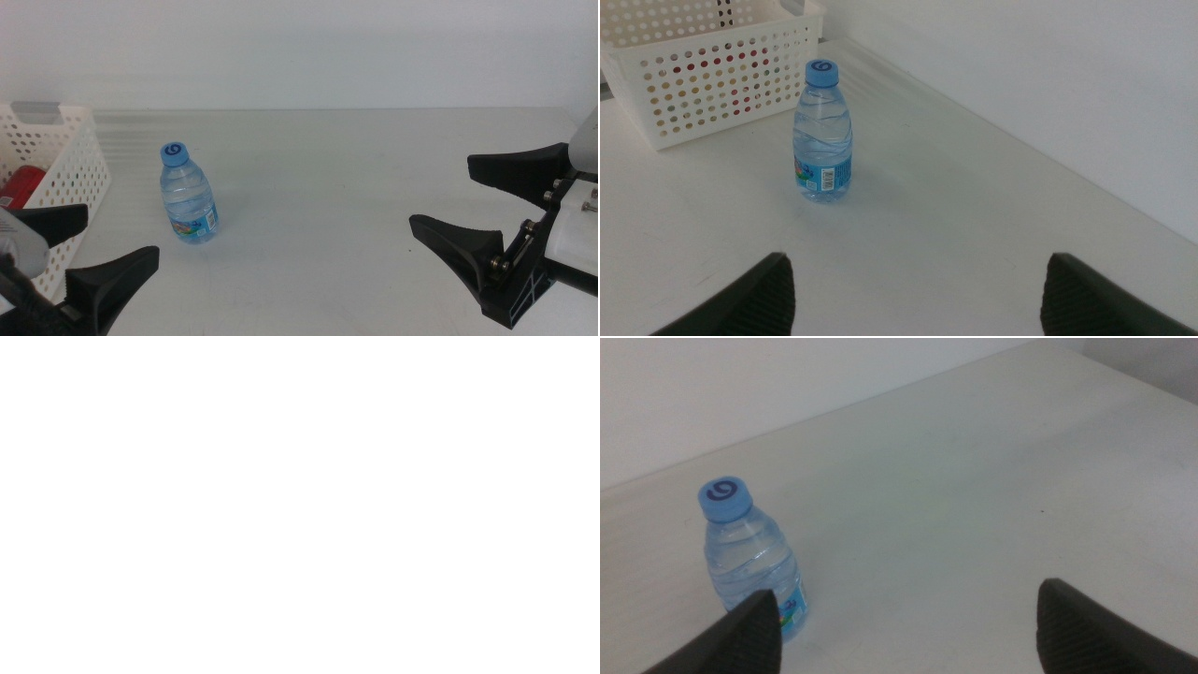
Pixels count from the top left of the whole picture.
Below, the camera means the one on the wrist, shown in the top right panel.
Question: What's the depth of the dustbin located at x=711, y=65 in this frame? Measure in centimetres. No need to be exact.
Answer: 50 centimetres

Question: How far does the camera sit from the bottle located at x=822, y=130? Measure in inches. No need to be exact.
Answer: 17 inches

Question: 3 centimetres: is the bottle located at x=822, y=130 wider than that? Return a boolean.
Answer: True

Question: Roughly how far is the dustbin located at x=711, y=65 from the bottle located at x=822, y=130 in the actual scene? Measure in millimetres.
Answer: 180 millimetres

